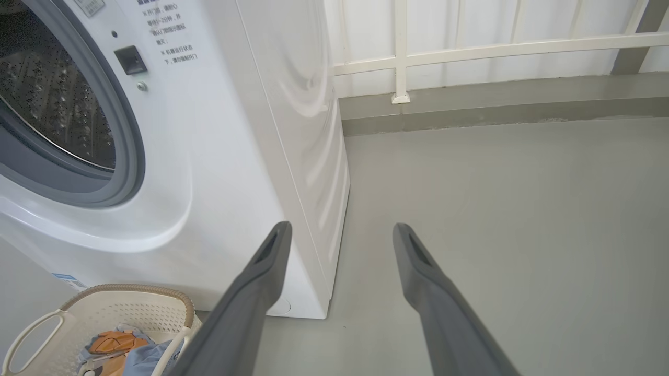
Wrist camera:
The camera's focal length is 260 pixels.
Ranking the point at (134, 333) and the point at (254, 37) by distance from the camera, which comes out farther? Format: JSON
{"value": "point at (134, 333)"}
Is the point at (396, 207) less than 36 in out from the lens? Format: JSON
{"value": true}
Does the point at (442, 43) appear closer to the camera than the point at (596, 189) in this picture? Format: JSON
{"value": false}
